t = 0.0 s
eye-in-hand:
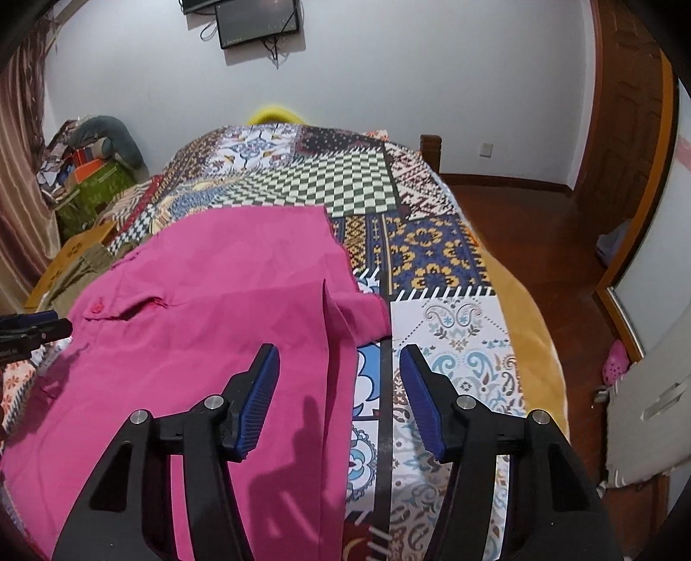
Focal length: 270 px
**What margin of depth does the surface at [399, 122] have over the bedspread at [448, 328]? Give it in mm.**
1038 mm farther.

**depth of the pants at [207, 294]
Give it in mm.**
207 mm, roughly.

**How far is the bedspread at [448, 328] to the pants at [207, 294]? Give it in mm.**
My estimate is 200 mm.

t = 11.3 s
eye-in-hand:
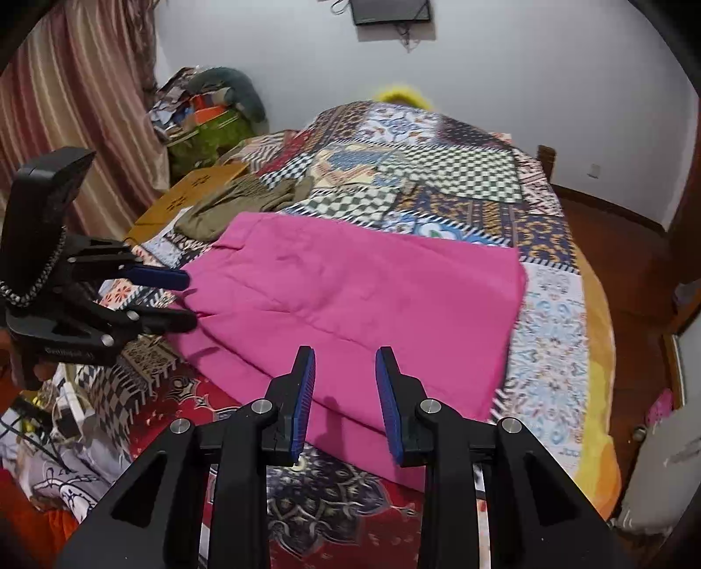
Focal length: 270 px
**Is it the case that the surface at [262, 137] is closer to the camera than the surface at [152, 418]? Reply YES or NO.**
NO.

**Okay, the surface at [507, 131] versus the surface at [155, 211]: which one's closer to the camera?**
The surface at [155, 211] is closest.

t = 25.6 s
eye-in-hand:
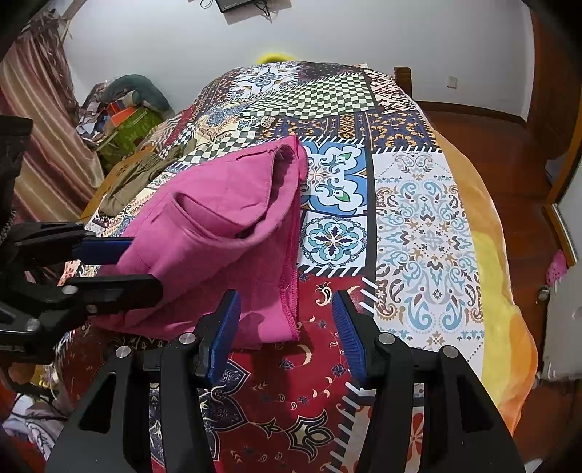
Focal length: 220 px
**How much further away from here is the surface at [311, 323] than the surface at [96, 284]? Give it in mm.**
79 mm, approximately.

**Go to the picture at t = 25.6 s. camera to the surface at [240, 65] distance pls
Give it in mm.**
Around 1153 mm.

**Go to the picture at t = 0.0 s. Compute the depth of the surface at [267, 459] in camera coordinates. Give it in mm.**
Estimated at 129 mm.

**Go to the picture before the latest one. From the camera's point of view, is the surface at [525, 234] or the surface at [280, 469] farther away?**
The surface at [525, 234], it's more distant.

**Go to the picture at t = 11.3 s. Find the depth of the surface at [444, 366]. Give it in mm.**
Looks like 205 mm.

